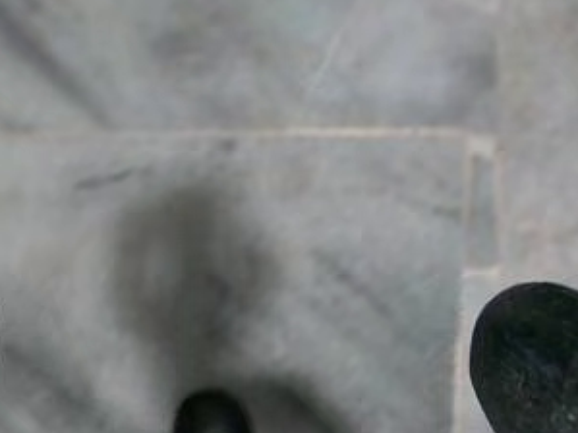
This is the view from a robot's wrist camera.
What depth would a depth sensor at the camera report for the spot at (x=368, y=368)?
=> approximately 65.7 cm
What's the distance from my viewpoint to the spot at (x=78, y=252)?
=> approximately 65.1 cm
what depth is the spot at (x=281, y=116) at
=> approximately 69.3 cm
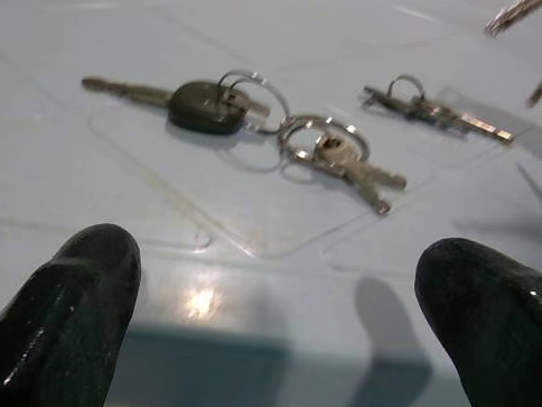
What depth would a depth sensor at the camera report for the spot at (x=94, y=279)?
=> approximately 7.4 cm
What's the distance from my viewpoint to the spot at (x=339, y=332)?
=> approximately 12.7 cm
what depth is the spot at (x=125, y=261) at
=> approximately 9.0 cm
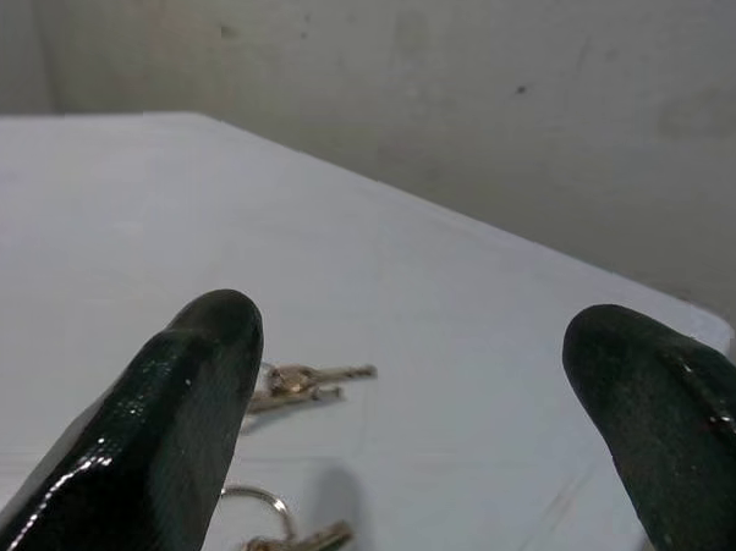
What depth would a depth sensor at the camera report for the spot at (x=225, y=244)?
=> approximately 38.7 cm
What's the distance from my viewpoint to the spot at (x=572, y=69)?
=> approximately 52.8 cm
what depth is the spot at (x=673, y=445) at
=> approximately 7.0 cm
